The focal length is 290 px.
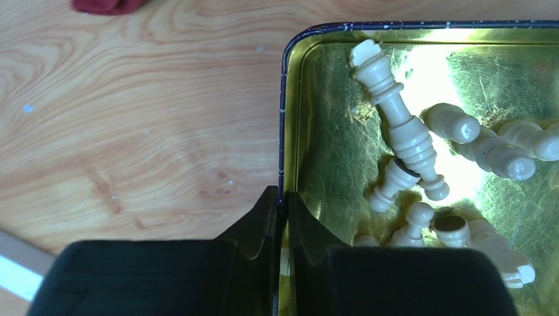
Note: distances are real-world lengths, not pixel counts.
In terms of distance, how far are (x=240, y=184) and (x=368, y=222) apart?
78 millimetres

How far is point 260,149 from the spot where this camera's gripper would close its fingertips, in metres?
0.03

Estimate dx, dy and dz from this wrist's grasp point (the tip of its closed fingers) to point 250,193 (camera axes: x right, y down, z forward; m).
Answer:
(-0.020, 0.001, 0.027)

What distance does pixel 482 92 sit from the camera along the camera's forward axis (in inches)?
4.93

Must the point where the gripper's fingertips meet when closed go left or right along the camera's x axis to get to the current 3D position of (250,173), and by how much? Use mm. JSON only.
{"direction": "left", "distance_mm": 20}

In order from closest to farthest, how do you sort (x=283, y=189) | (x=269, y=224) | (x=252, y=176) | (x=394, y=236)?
1. (x=269, y=224)
2. (x=283, y=189)
3. (x=394, y=236)
4. (x=252, y=176)

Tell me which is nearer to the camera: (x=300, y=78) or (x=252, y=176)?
(x=300, y=78)

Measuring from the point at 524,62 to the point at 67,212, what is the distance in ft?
0.97

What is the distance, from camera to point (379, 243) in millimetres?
153

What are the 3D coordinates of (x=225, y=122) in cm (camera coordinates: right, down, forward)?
(-3.5, -2.3, 16.7)

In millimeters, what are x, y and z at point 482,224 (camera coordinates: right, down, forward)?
(99, 32, 140)

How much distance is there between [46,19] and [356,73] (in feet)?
0.63

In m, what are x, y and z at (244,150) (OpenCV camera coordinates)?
(-0.023, -0.006, 0.169)

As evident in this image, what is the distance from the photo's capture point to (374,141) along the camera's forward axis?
0.14m

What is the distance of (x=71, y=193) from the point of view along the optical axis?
0.682 feet

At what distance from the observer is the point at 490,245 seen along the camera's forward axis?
0.13 m

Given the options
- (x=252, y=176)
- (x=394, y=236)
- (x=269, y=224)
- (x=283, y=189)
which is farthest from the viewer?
(x=252, y=176)

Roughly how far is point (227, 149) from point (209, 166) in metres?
0.02

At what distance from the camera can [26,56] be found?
7.28 inches

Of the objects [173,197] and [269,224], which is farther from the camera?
[173,197]

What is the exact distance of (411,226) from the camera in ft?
0.48

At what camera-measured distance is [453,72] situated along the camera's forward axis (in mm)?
125

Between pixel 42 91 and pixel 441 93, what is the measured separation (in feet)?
0.80

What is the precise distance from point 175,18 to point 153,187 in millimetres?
107

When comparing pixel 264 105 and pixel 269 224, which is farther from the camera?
pixel 264 105

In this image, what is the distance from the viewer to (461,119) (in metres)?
0.12

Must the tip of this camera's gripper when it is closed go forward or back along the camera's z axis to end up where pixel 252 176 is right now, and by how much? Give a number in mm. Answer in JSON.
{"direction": "forward", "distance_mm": 23}
